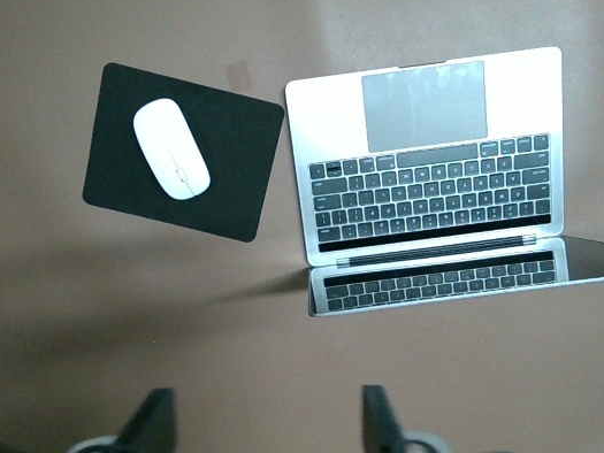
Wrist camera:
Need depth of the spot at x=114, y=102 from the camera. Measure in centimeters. 49.7 cm.
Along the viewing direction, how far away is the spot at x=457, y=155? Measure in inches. 19.8 in.
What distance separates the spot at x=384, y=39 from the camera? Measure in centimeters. 48.9 cm.
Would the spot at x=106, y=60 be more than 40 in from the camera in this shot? No.
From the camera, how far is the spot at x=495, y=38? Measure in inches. 19.3 in.
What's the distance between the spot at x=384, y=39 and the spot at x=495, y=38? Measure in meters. 0.121 m.
